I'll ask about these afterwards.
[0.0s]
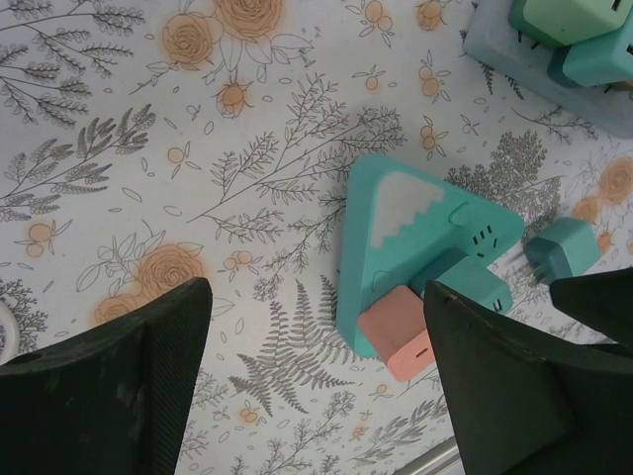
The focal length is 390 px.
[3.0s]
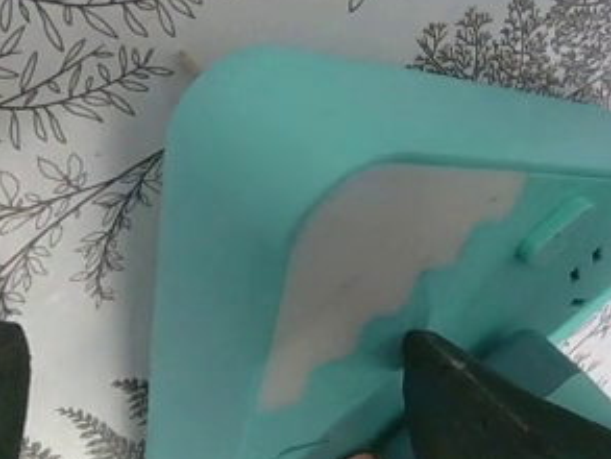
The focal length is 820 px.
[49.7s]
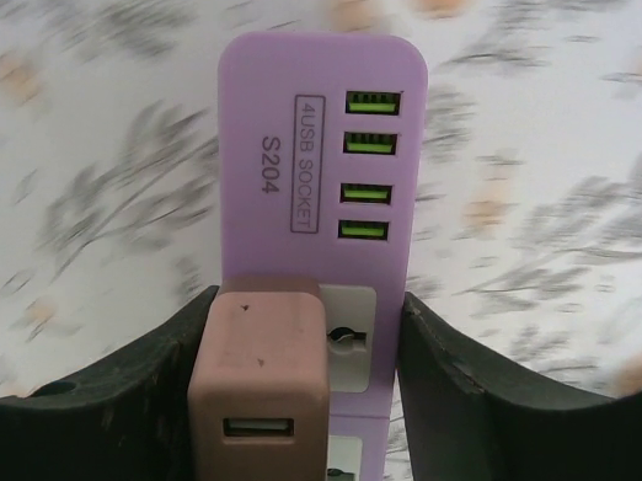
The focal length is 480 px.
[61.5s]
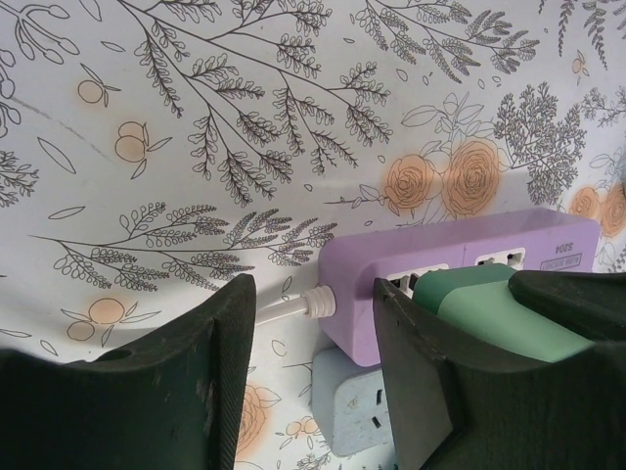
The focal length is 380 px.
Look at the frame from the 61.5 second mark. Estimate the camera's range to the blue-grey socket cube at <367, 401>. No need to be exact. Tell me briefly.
About 17cm from the camera.
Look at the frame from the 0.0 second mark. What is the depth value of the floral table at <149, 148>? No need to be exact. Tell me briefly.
Close to 23cm.
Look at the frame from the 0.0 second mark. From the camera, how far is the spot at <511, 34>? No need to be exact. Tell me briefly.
24cm or so.
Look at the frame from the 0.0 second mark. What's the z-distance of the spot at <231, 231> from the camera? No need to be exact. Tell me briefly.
I'd estimate 25cm.
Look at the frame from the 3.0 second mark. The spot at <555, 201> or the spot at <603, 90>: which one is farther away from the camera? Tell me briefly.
The spot at <603, 90> is more distant.
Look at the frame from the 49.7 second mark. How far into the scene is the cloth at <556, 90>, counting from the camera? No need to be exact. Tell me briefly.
I'd say 15cm.
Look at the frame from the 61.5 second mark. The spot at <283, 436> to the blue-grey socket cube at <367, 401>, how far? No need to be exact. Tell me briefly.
That's roughly 5cm.
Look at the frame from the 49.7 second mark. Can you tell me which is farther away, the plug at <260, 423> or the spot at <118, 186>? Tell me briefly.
The spot at <118, 186> is the more distant one.
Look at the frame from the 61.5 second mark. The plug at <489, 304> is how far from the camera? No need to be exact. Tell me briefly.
Looks like 11cm.
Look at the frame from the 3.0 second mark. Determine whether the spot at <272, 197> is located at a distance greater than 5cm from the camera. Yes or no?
yes
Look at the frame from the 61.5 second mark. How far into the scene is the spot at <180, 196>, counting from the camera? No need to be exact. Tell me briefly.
The spot at <180, 196> sits about 14cm away.
